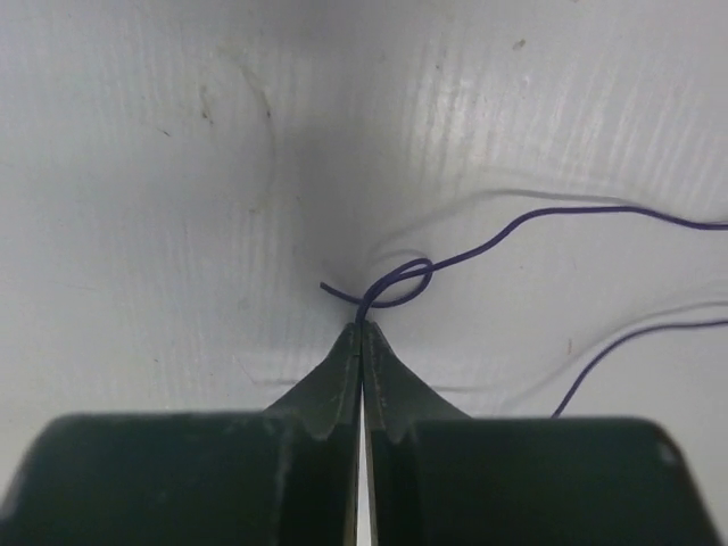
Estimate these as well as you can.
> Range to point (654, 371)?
Estimated at 6.5 inches.
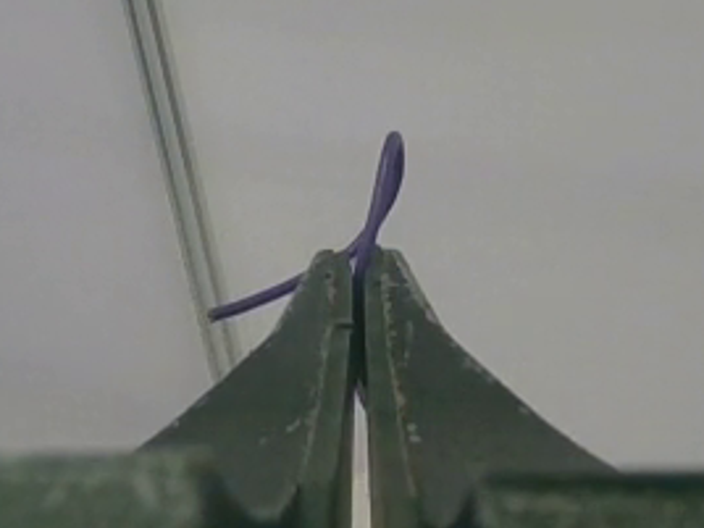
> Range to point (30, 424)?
Estimated at 41.5 inches.
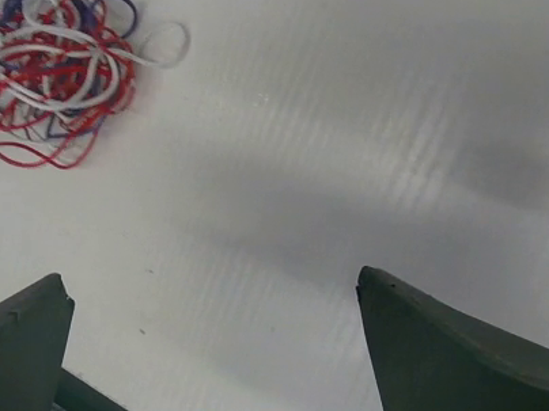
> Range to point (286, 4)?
Estimated at 7.8 inches.
